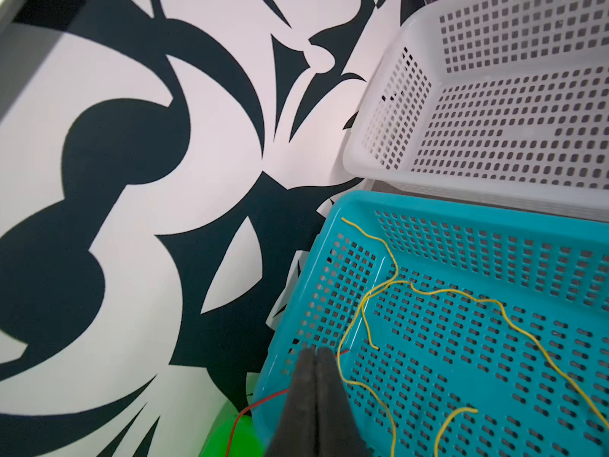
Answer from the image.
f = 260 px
What distance is the point at (397,427) from the camera at?
27 cm
What distance is the point at (333,334) from the camera at?
33 cm
What distance is the point at (41,152) from the camera at?
19 cm
What distance is the point at (268,431) from the camera at?
25 cm
What distance is the point at (404,435) from the camera at?
26 cm
